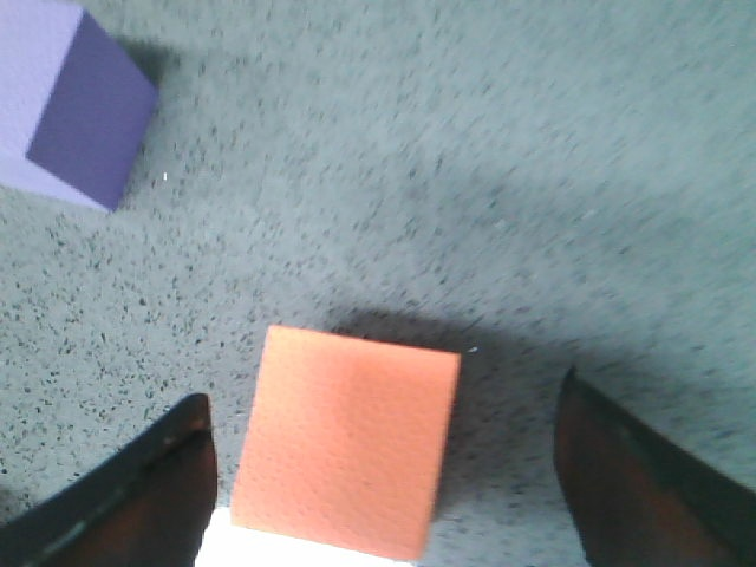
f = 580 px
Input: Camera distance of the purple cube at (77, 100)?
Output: approx. 8.6 inches
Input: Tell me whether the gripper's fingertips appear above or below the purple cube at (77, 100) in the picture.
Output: below
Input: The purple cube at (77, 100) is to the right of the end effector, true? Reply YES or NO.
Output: NO
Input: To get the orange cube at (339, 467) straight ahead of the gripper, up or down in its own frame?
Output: down
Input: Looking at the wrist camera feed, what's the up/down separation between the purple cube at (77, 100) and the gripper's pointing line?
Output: up: 2.1 inches
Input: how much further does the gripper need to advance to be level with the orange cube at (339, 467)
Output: approx. 1.6 inches
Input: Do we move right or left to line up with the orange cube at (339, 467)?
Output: left
